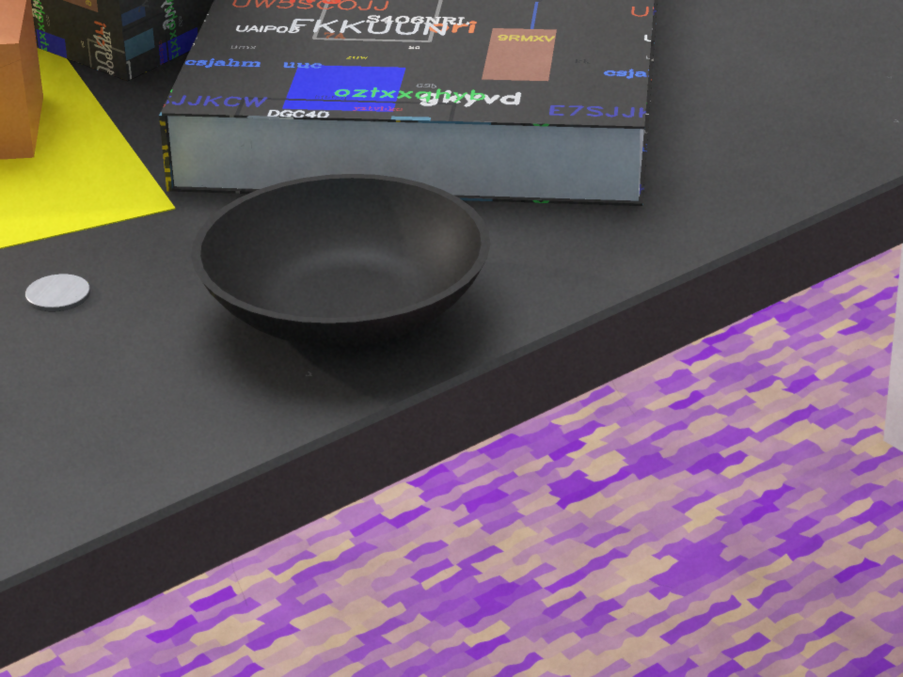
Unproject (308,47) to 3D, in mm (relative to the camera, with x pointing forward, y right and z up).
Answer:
(844, -53, 108)

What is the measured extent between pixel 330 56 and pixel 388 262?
111 mm

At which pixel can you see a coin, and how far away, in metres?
(57, 292), 0.754 metres

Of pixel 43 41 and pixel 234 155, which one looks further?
pixel 43 41

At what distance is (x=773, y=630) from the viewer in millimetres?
1680

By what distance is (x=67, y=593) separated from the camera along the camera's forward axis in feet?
2.107

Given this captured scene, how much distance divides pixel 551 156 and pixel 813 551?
3.347 ft

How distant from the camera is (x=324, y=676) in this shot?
164.7 cm

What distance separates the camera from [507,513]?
180.9 cm

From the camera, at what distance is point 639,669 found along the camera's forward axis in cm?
164.5

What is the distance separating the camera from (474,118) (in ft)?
2.595

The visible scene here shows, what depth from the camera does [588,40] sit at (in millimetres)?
843

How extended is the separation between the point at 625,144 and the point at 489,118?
0.048 m

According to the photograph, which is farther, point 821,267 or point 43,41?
point 43,41

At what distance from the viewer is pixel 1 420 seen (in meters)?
0.695

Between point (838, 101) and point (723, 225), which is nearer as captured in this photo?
point (723, 225)

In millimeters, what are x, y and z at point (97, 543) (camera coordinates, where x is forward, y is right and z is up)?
(643, -100, -58)

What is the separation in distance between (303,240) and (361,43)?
0.111m
